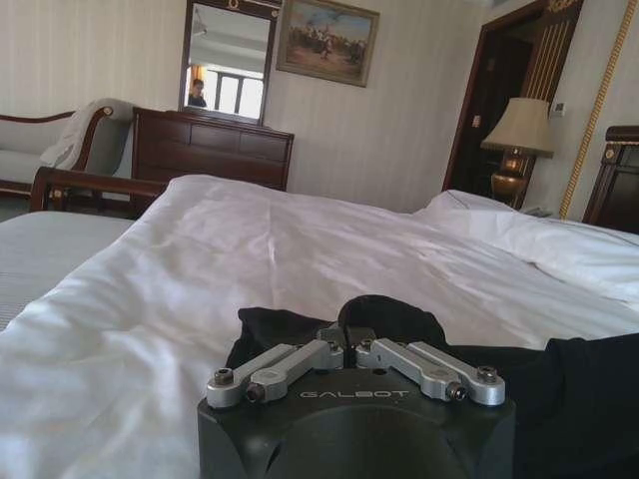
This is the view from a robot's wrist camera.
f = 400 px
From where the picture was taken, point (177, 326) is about 45 centimetres away.
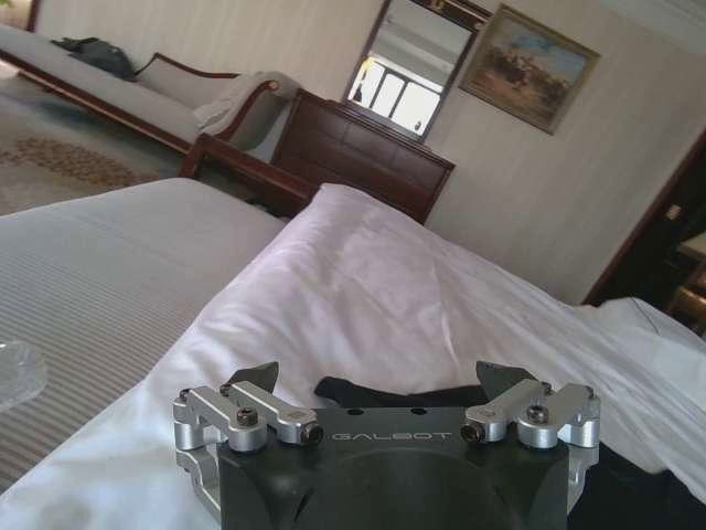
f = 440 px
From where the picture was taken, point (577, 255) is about 353 centimetres away.
